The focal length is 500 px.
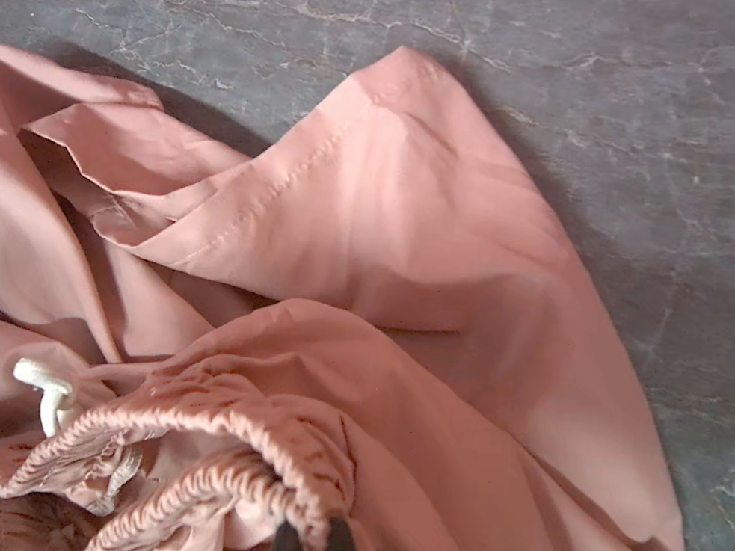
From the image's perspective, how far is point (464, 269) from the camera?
0.258 metres

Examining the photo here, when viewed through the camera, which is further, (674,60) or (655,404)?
(674,60)

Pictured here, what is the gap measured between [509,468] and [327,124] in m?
0.181

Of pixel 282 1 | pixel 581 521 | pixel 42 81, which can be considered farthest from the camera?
pixel 282 1

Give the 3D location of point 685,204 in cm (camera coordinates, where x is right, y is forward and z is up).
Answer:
(15.7, 27.7, 3.4)

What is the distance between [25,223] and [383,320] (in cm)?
18.8

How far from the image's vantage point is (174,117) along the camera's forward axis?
12.48 inches

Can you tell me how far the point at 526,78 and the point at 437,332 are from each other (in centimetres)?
15.1

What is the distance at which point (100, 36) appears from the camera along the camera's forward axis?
0.342 m

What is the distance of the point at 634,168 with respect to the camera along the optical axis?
284 millimetres

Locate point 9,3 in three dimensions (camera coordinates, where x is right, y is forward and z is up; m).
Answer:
(-0.283, 0.361, 0.201)

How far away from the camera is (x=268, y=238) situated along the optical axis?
0.260 m

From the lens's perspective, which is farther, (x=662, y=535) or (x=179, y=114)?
(x=179, y=114)

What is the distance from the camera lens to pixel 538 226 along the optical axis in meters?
0.264

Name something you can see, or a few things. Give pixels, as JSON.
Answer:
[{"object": "waistband", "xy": [214, 410]}]

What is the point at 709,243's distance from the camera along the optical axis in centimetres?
27.0

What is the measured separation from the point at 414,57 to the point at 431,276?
0.397 feet

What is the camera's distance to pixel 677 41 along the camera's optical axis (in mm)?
302
